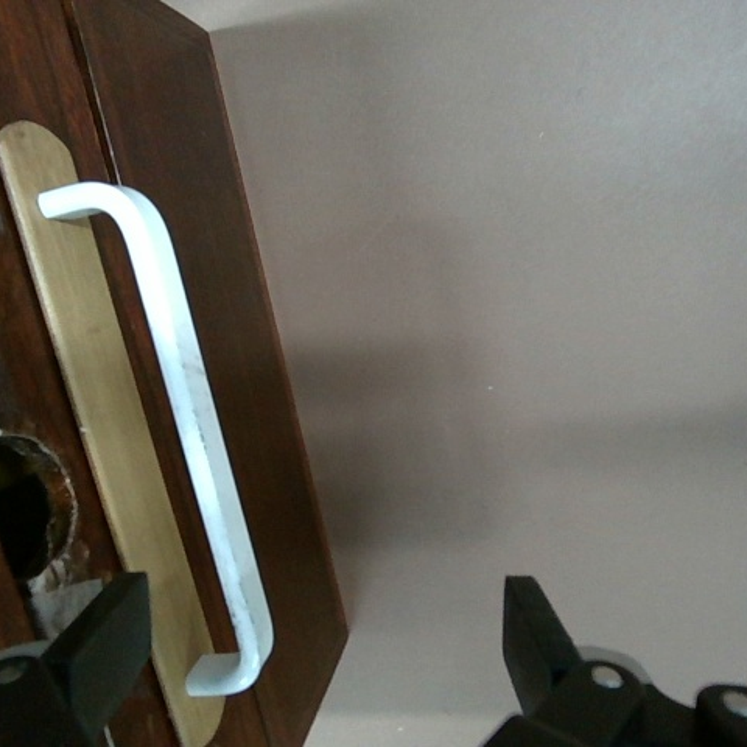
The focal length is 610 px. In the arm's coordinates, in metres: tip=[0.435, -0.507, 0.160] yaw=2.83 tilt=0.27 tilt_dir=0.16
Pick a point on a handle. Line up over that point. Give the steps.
Handle: pixel (181, 420)
Where the gripper would land: (421, 429)
Offset right in the picture ≈ -0.045 m
Offset up in the picture ≈ 0.049 m
Picture right, in the arm's axes = (cos(yaw), sin(yaw)) = (cos(2.83), sin(2.83)) = (-0.952, 0.307)
Picture up, in the arm's axes = (-sin(yaw), cos(yaw)) = (-0.307, -0.952)
Move = offset right × picture right + offset up × picture up = -0.045 × (-0.952, 0.307) + 0.049 × (-0.307, -0.952) = (0.028, -0.060) m
Goal = tip + move = (0.435, -0.507) + (0.028, -0.060) = (0.463, -0.567) m
Length of the move = √(0.028² + (-0.060)²) = 0.066 m
Lined up already (within 0.02 m)? 0.066 ≥ 0.02, so no
